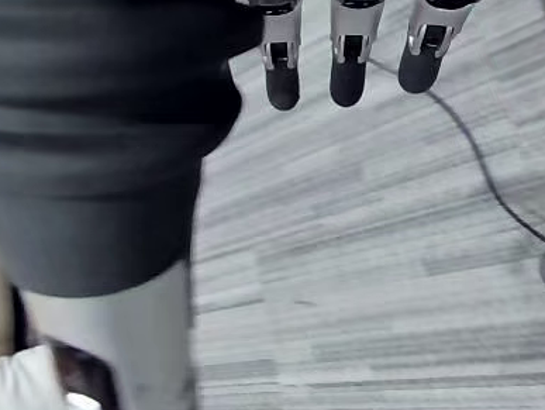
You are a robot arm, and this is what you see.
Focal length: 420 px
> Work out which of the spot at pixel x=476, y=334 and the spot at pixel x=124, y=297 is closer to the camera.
spot at pixel x=124, y=297
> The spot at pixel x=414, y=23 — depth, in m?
0.141
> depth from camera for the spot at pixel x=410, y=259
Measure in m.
0.654
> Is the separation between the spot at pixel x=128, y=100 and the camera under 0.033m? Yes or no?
No
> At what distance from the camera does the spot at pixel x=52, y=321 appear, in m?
0.088
